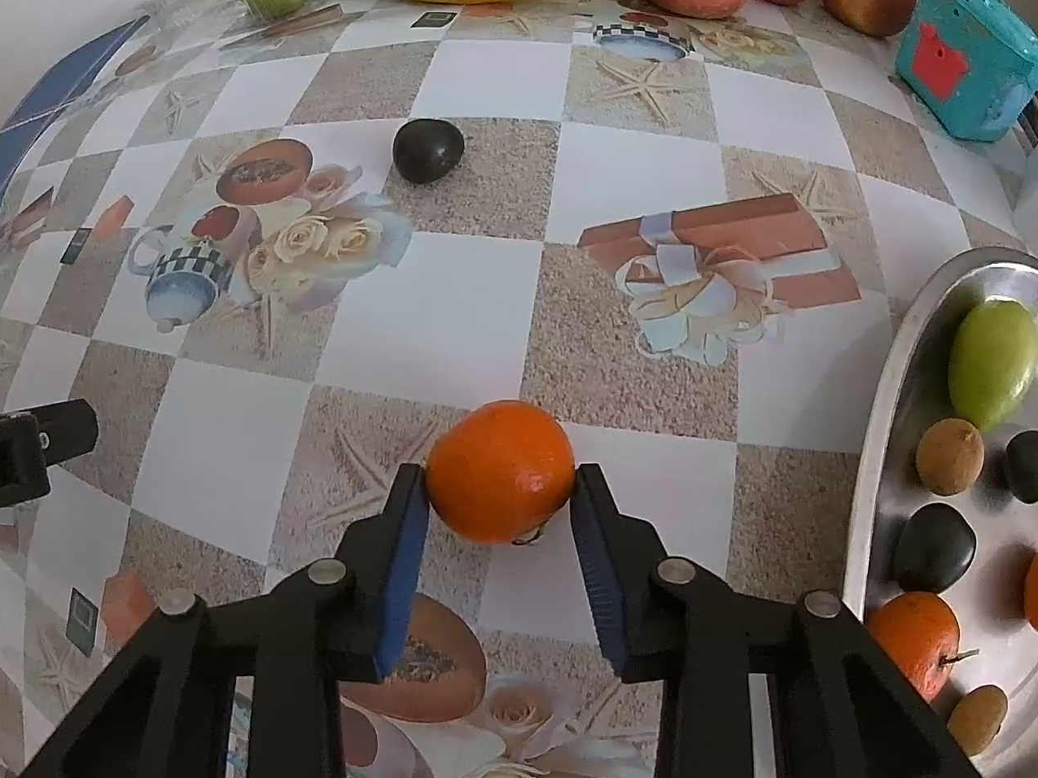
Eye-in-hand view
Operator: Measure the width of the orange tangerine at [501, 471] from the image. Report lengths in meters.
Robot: ~0.035 m
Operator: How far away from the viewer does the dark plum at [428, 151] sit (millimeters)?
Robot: ~170 mm
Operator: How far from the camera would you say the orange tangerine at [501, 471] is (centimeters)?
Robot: ~10.4 cm
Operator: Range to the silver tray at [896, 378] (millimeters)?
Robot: ~101 mm
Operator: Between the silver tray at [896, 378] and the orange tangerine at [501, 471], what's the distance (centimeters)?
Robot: ~10.7 cm
